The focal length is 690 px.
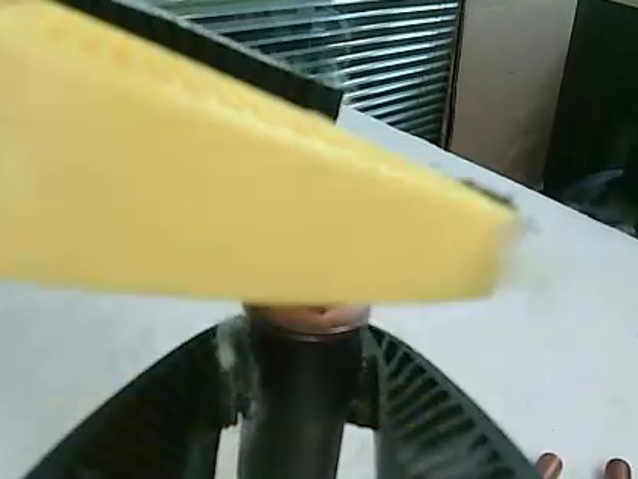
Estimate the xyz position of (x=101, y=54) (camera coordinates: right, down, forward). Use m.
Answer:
(-0.023, -0.019, 0.072)

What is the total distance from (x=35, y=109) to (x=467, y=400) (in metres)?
0.073

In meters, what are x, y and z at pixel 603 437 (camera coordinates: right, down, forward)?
(0.130, 0.090, 0.316)

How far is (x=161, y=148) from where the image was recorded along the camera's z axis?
0.076m

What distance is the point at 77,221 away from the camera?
74 millimetres

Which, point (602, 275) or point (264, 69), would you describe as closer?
point (264, 69)

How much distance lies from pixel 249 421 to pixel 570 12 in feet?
6.223

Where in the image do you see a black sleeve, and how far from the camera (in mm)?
[293,447], 119 mm

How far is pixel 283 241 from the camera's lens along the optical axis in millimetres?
88

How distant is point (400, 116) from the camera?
1.428m

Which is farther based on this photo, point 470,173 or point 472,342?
point 470,173

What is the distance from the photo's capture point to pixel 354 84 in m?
1.286

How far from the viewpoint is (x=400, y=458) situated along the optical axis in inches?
3.71

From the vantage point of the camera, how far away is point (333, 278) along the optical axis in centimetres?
9.5

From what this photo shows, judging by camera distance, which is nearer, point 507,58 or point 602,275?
point 602,275

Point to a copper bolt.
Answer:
(302, 319)

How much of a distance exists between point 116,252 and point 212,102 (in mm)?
20

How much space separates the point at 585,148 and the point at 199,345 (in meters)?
2.123

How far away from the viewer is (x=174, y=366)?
114 millimetres
